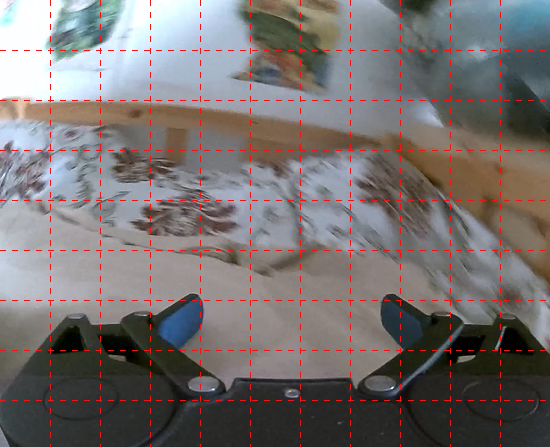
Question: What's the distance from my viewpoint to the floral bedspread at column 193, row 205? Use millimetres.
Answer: ~468 millimeters.

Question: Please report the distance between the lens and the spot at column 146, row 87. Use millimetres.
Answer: ~669 millimeters.

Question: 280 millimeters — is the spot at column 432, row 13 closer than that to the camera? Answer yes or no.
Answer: No.

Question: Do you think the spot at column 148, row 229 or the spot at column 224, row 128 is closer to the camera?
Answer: The spot at column 148, row 229.

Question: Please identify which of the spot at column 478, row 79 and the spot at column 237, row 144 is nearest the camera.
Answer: The spot at column 478, row 79.

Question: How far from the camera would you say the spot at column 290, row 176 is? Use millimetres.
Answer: ~556 millimeters.

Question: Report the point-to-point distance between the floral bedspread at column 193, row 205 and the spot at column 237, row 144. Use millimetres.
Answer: ~270 millimeters.

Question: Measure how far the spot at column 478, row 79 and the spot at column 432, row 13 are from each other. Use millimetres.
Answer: ~187 millimeters.

